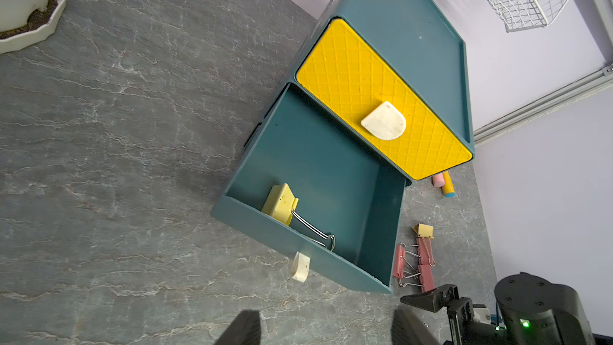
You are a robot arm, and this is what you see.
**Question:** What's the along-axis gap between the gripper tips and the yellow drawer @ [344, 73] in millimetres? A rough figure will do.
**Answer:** 166 millimeters

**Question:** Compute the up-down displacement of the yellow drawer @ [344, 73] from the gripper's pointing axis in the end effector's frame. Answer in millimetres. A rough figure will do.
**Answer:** 72 millimeters up

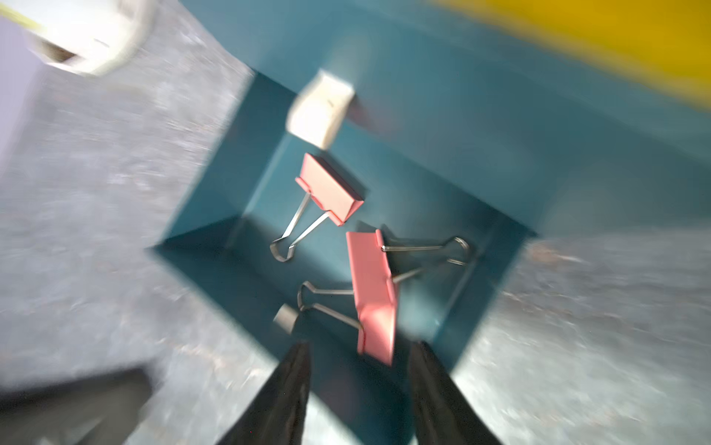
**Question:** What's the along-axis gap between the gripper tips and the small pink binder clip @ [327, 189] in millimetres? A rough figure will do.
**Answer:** 116 millimeters

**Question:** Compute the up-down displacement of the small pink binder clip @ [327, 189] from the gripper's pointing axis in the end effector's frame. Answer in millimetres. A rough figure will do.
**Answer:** 20 millimeters up

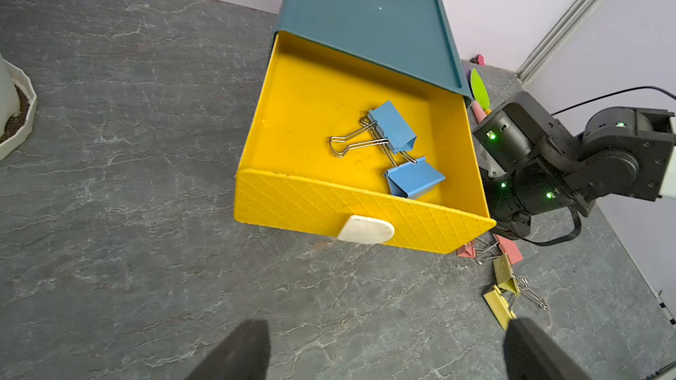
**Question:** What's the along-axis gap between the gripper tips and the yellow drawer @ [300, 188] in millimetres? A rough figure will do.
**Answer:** 101 millimeters

